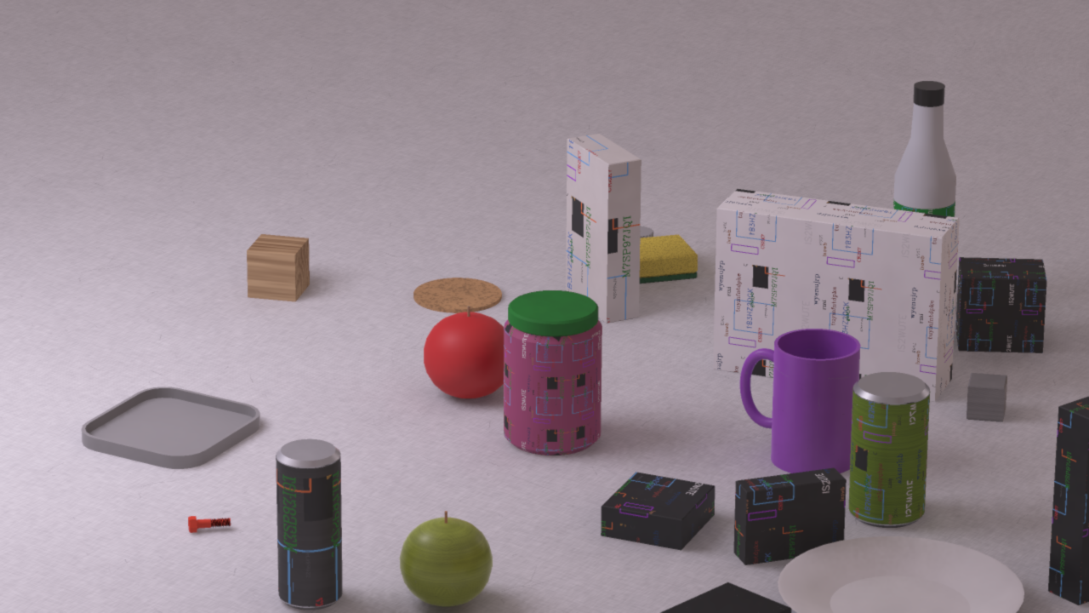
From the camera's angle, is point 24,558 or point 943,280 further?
point 943,280

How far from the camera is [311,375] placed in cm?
376.0

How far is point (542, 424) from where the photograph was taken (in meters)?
3.571

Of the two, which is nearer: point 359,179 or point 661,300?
point 661,300

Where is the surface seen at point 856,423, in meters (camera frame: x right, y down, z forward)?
(0.268, 0.101, 3.427)

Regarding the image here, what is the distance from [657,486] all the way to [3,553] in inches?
22.19

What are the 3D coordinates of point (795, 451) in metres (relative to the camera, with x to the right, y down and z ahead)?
(0.224, 0.129, 3.544)

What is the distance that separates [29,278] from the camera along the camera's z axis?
3.994 m

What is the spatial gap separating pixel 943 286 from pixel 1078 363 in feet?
0.650

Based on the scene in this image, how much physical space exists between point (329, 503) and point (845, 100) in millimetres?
1442

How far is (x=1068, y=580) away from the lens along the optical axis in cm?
330.4

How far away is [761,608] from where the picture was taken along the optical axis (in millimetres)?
3213

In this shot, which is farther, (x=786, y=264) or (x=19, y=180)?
(x=19, y=180)

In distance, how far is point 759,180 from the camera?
4.286 metres

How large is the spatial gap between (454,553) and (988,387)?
63.9cm

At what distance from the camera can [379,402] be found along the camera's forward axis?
3.701 meters

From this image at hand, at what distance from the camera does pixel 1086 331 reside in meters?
3.879
